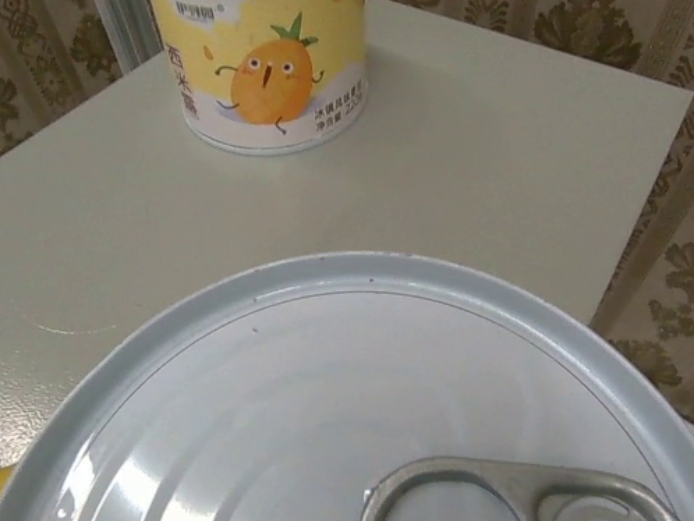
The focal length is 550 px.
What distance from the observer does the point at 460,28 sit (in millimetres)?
250

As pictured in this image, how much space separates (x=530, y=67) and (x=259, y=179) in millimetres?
127

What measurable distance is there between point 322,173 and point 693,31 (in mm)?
253

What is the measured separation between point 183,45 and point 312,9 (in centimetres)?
4.4

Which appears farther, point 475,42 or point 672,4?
point 672,4

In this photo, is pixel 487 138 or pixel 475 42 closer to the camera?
pixel 487 138

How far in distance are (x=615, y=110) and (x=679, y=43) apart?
0.498 feet

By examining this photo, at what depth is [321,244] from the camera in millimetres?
172

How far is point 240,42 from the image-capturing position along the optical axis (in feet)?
0.54

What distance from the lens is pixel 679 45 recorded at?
1.020 ft

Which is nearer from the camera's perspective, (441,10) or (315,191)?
(315,191)

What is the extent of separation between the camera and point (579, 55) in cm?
35.1

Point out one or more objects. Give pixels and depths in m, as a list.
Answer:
- yellow pineapple-label can (257, 29): 0.161 m

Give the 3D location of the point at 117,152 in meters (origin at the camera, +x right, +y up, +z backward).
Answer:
(-0.086, 0.041, -0.203)

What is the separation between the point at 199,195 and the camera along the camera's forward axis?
0.19 metres

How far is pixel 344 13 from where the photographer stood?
0.565 feet

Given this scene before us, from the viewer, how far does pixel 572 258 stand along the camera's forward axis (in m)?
0.17

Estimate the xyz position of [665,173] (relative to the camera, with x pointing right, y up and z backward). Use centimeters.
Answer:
(21.9, 6.0, -36.8)
